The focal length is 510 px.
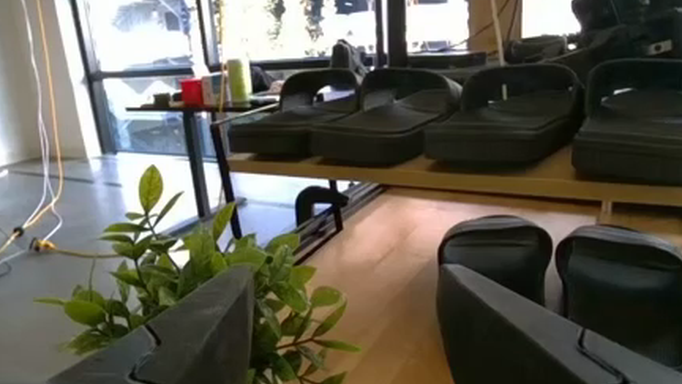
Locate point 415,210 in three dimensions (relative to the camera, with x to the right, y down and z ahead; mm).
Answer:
(102, 27, 719)

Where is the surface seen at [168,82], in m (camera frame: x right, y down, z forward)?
(-1.396, -0.877, 4.035)

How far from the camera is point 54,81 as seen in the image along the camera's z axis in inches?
162.93

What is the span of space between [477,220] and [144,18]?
4103 mm

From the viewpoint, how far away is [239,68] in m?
2.53

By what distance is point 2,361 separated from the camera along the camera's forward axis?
1786mm

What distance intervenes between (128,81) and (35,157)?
103.2 cm

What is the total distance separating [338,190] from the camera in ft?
2.31

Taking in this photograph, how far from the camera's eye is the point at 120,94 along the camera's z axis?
4.17 m

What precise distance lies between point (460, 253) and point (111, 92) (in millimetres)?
4327

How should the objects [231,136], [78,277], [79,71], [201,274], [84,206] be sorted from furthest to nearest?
[79,71], [84,206], [78,277], [231,136], [201,274]

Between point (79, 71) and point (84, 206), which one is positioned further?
point (79, 71)

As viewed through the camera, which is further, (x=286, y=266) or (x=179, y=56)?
(x=179, y=56)

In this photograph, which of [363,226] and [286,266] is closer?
[286,266]

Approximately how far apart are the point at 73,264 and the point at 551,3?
2.48 metres

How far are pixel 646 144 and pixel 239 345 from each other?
29.8 centimetres

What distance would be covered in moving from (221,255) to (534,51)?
96.9 centimetres

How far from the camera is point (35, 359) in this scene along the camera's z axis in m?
1.79

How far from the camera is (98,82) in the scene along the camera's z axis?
4228mm

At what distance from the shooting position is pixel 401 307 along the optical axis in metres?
0.48

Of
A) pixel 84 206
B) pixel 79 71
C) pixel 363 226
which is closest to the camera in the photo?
pixel 363 226

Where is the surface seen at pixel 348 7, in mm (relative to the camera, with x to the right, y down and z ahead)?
(40, -1210, 3379)

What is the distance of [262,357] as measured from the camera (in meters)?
0.25
